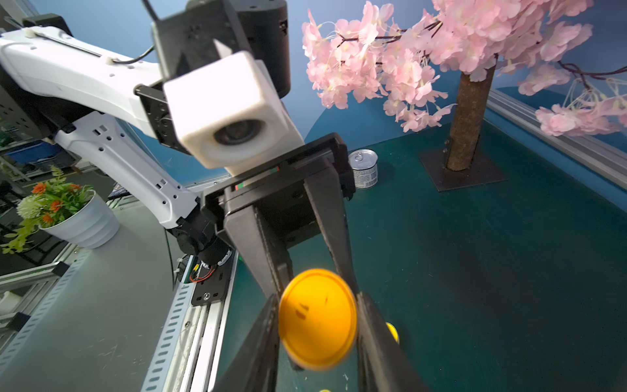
The photo places the spot at pixel (x=105, y=318) at a depth of 474 mm.
Between the spot at pixel (x=533, y=273) and the lid seen at (x=317, y=318), the one closer to the camera is the lid seen at (x=317, y=318).
The camera depth at the spot at pixel (x=124, y=331) is 444 mm.
The spot at pixel (x=523, y=174) is farther from the camera than the spot at pixel (x=285, y=342) by 397 mm.
The spot at pixel (x=206, y=73) has a depth from the camera of 66 mm.
The spot at pixel (x=272, y=210) appears at a camera distance of 149 mm.
